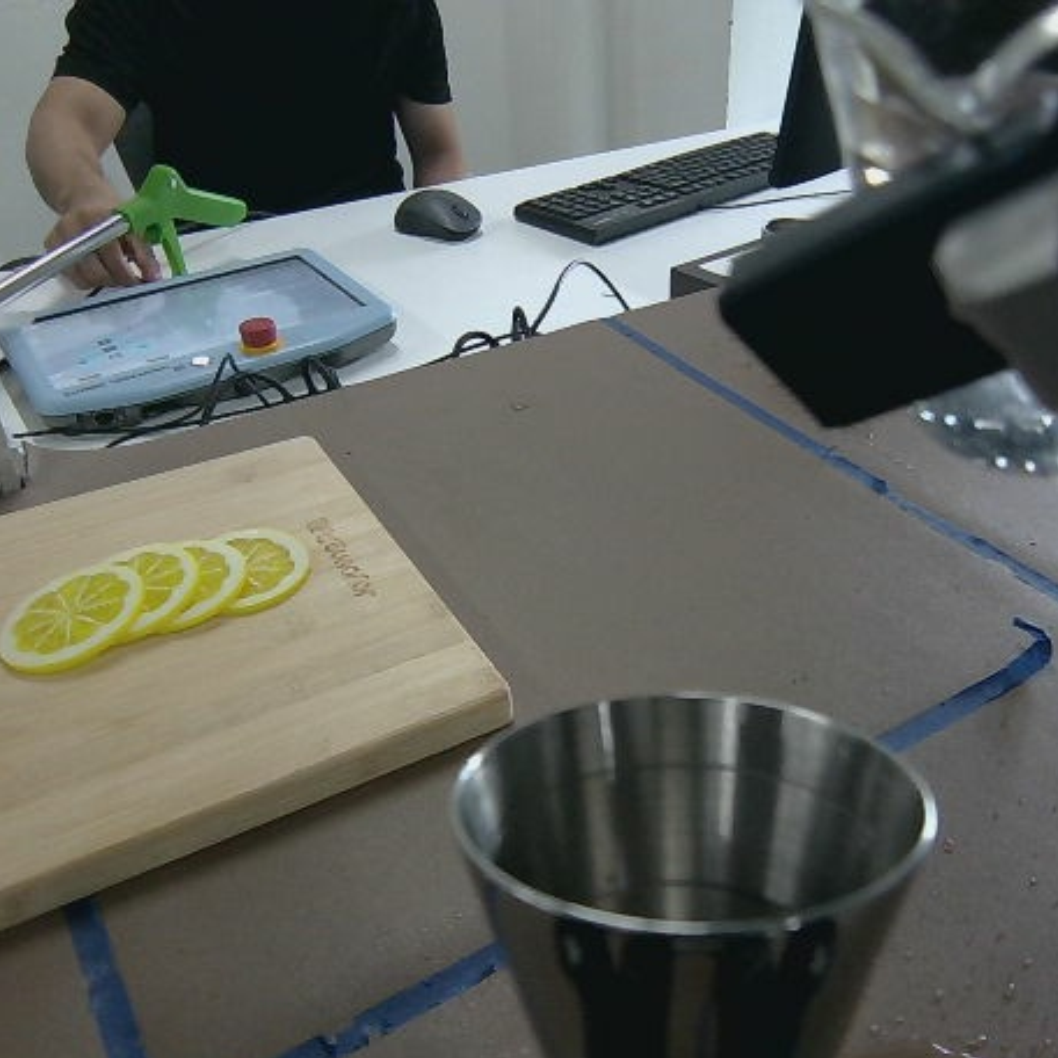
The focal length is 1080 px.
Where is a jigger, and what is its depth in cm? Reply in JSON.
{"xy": [694, 878], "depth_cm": 14.9}
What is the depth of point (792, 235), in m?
0.131
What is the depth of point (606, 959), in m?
0.103
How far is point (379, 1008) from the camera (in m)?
0.317
